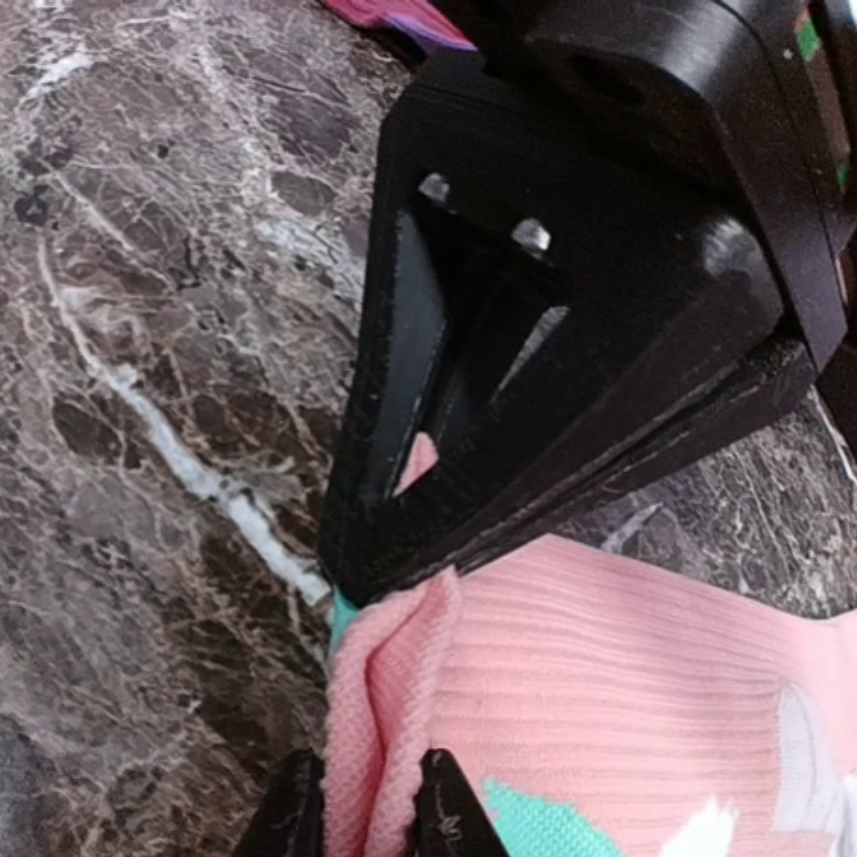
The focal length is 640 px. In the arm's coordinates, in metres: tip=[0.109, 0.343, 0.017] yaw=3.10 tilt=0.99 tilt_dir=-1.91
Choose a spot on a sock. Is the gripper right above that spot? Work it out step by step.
Sock: at (659, 734)
Going straight down, the gripper lands at: (348, 774)
Offset right in the picture ≈ 0.063 m
Offset up in the picture ≈ 0.004 m
Picture right, in the arm's axes = (cos(yaw), sin(yaw)) = (cos(3.10), sin(3.10)) = (-0.999, 0.042)
Picture up, in the arm's axes = (-sin(yaw), cos(yaw)) = (-0.042, -0.999)
Move = offset right · picture right + offset up · picture up = 0.063 · (-0.999, 0.042) + 0.004 · (-0.042, -0.999) = (-0.063, -0.001) m
Target = tip + move = (0.109, 0.343) + (-0.063, -0.001) = (0.046, 0.342) m
Length of the move = √((-0.063)² + (-0.001)²) = 0.063 m
Lined up (within 0.02 m)? 0.063 ≥ 0.02, so no
